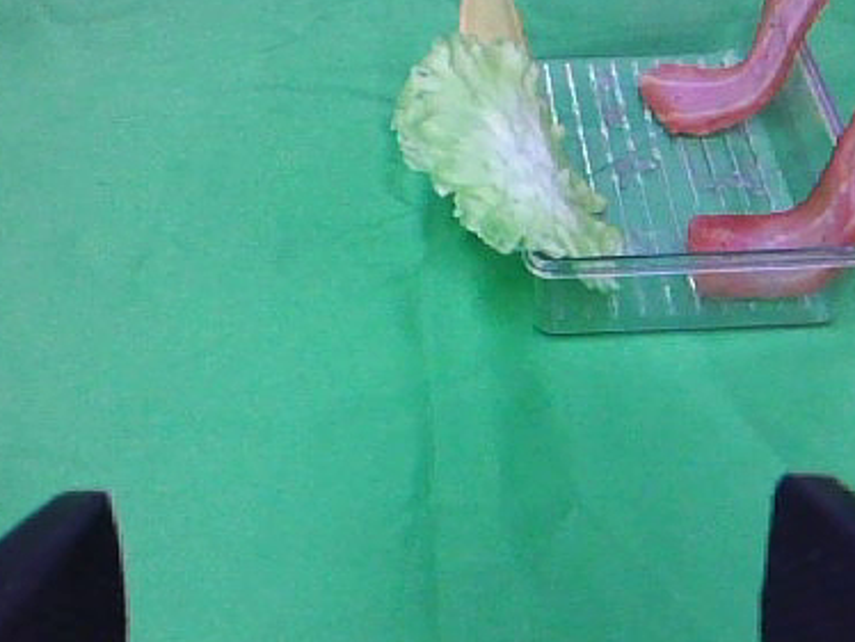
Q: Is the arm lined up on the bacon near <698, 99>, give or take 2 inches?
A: No
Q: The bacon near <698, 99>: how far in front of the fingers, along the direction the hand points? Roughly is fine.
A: The bacon near <698, 99>: 42 centimetres.
